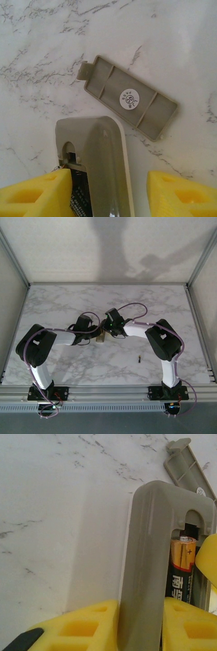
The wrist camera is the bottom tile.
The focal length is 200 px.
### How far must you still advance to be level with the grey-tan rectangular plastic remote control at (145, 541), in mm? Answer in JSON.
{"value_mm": 7}

